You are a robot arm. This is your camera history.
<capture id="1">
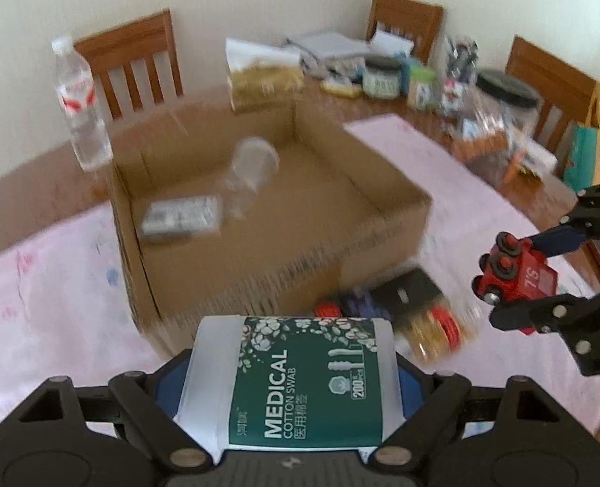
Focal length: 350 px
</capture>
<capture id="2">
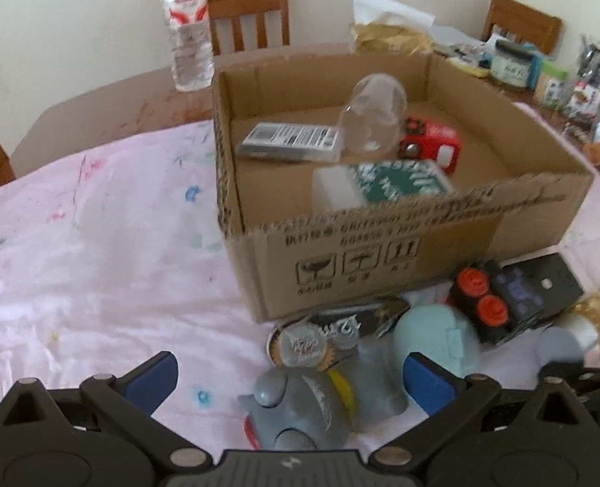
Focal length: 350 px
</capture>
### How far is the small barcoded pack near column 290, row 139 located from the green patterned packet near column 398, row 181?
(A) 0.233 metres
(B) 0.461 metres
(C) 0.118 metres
(C)

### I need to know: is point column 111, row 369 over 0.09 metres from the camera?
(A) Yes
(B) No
(A)

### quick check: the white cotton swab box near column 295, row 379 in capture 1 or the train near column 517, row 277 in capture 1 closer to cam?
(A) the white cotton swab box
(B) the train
(A)

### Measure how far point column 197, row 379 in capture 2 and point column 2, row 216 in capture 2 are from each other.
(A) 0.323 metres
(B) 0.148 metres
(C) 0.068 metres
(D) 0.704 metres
(A)

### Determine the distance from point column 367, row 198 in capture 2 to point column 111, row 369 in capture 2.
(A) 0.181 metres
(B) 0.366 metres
(A)

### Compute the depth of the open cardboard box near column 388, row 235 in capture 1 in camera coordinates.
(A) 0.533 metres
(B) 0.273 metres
(B)

